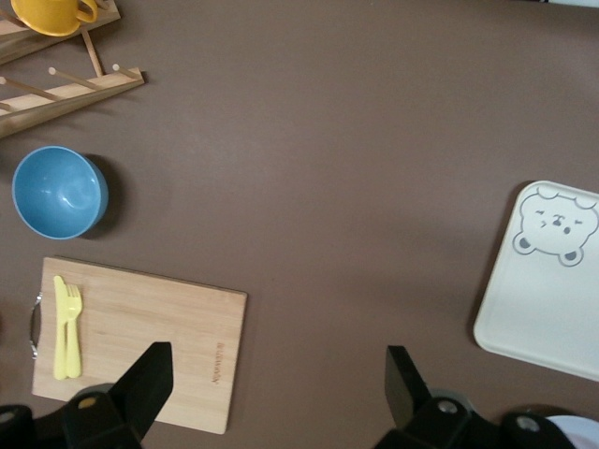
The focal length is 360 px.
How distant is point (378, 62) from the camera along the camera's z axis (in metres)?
0.525

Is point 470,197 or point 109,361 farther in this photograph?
point 109,361

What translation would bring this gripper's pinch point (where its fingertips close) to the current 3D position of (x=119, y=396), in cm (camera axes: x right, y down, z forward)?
(-4.8, -0.9, -5.0)

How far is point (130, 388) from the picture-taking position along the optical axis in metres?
0.115

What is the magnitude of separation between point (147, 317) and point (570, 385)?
2.191ft

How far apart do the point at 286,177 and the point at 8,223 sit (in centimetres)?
46.1

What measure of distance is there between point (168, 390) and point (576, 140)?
0.616 meters

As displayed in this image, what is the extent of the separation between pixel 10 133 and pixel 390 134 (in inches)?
23.15

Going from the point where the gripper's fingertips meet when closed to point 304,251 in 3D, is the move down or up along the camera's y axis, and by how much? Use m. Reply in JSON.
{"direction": "up", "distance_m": 0.027}

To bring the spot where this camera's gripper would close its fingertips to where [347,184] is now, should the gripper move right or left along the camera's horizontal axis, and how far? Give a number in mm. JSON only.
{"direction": "right", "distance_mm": 78}

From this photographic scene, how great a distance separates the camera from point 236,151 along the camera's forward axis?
551 mm

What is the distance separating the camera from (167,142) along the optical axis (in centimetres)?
55.6

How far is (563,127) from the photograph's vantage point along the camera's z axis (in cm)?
51.9

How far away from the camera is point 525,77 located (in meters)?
0.515

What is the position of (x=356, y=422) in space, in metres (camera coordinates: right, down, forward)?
(0.087, 0.314, 0.584)

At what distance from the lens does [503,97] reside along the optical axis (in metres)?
0.520

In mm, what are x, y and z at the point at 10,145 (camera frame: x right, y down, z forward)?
(-464, -132, 573)

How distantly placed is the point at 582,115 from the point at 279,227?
18.42 inches

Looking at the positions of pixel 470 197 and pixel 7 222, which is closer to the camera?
pixel 470 197

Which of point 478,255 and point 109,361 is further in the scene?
point 109,361

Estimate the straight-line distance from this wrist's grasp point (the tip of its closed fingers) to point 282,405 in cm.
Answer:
48.1

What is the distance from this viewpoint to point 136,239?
0.575m

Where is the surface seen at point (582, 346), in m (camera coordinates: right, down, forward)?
(0.425, 0.179, 0.545)

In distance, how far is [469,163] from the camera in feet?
1.746

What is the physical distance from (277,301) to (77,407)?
18.68 inches
